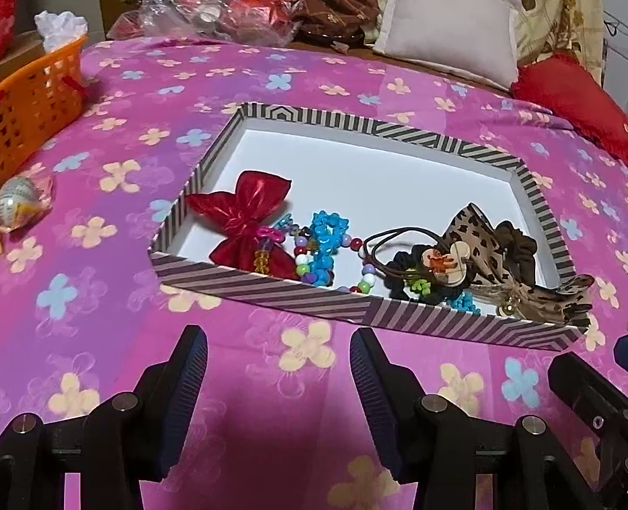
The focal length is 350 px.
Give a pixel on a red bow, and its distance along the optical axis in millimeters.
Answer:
(247,215), 263 millimeters

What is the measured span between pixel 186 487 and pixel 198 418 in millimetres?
43

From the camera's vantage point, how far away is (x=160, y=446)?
6.7 cm

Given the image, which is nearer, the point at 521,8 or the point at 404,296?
the point at 404,296

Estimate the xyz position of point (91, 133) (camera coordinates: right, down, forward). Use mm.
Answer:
(-285, -159, 372)

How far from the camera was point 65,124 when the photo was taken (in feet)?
1.25

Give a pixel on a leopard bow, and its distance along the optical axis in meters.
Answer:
[482,238], 0.252 meters

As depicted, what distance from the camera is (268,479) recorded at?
6.42 inches

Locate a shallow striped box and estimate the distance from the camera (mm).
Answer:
(338, 304), 218 mm

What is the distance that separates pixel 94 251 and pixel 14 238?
104mm

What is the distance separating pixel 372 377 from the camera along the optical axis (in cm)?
9.4

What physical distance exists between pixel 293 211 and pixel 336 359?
0.444ft

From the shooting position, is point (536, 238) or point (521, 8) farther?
point (521, 8)

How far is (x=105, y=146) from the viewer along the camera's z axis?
35.3 cm

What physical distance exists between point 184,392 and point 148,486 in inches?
4.53

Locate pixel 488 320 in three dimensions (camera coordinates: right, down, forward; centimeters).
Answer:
(11.4, 4.2, 20.7)

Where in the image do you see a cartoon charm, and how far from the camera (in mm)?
[430,261], 246 mm

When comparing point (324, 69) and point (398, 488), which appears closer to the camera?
point (398, 488)

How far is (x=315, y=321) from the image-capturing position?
235mm

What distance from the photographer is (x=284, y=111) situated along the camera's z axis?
0.36 metres

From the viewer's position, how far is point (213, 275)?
21.6 centimetres
